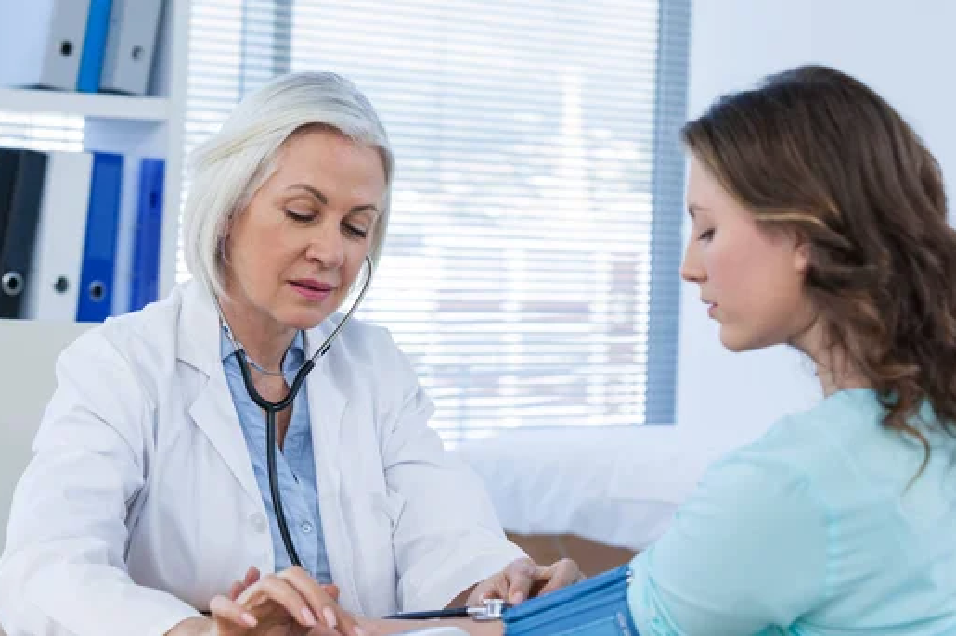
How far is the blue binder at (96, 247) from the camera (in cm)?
227.3
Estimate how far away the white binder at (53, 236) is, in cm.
223.6
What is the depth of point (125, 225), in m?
2.297
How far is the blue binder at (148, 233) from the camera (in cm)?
230.1
